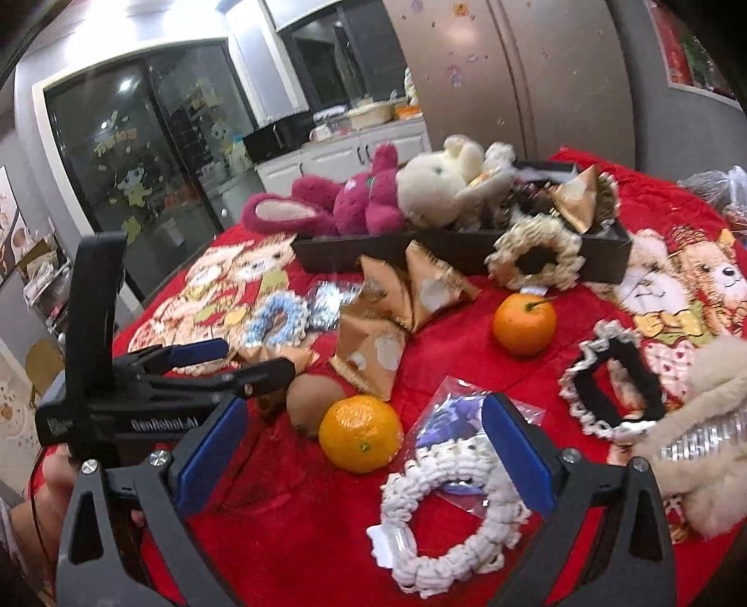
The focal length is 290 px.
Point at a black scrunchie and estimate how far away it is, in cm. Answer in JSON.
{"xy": [592, 397], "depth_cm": 10.5}
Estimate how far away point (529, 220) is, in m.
0.16
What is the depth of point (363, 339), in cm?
16.4
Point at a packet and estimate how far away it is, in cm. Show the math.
Location: (439, 287)
Opposite edges: (410, 243), (445, 309)
Size in the image = √((445 - 410)² + (309 - 243)²) = 75 px
Physical size ≈ 5.1 cm
Depth = focal length × physical size / size in the image = 290 × 5.1 / 75 = 19.7 cm
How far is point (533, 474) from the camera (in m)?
0.06
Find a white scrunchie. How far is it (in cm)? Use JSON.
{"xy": [473, 460], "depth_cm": 10.6}
